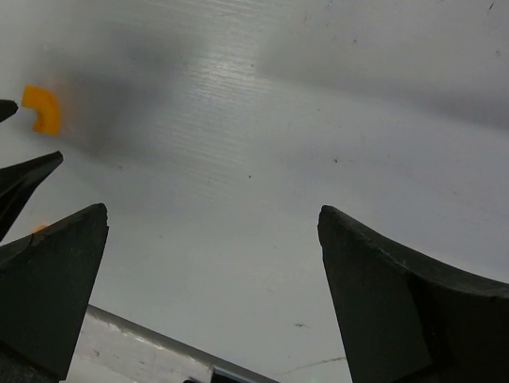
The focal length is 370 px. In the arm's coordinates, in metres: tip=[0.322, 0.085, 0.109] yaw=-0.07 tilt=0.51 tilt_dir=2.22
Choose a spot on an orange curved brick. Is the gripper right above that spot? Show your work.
Orange curved brick: pixel (38, 99)
Where the gripper would land: (272, 125)
Gap right in the image ≈ -0.182 m
Gap up in the image ≈ 0.000 m
Image right, in the arm's axes = (cos(yaw), sin(yaw)) = (cos(-0.07), sin(-0.07)) = (0.998, -0.070)
Image up, in the arm's axes = (-sin(yaw), cos(yaw)) = (0.070, 0.998)
Move = gap right × image right + gap up × image up = -0.182 × (0.998, -0.070) + 0.000 × (0.070, 0.998) = (-0.182, 0.013) m
Target = tip + move = (0.322, 0.085) + (-0.182, 0.013) = (0.140, 0.098) m
Length of the move = √((-0.182)² + 0.013²) = 0.182 m
Lined up (within 0.02 m)? 0.182 ≥ 0.02, so no
